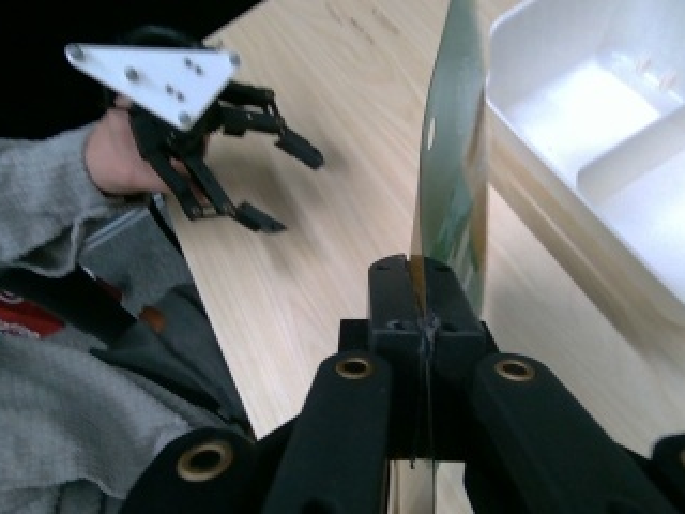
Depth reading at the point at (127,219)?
1.372 m
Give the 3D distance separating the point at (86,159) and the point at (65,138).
0.031 m
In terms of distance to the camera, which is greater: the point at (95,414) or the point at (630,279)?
the point at (95,414)
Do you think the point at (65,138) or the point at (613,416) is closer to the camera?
the point at (613,416)
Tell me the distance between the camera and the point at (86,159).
0.376 m
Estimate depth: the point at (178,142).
0.333 m
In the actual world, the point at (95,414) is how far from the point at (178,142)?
0.243 m
